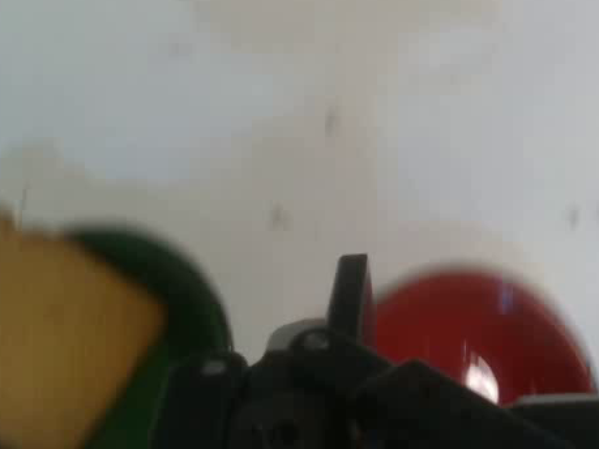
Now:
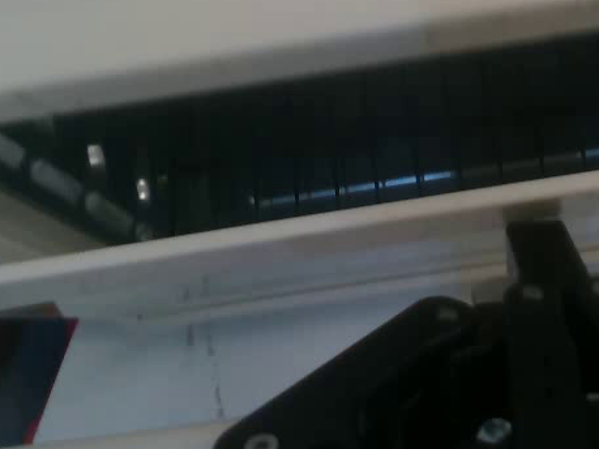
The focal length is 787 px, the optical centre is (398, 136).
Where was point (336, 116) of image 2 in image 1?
out of view
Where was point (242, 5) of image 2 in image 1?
out of view
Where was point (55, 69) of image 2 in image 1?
out of view
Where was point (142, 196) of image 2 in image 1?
out of view
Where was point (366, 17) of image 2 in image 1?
out of view
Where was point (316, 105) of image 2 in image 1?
out of view
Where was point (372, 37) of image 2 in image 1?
out of view
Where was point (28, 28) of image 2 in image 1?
out of view
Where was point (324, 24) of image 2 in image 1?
out of view
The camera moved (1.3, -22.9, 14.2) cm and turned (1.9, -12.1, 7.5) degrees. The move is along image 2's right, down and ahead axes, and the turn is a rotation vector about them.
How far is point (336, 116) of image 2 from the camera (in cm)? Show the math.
Same point in image 1: out of view, so can't triangulate
Depth ≈ 46.7 cm
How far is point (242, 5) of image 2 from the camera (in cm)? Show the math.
Same point in image 1: out of view, so can't triangulate
Depth ≈ 17.6 cm
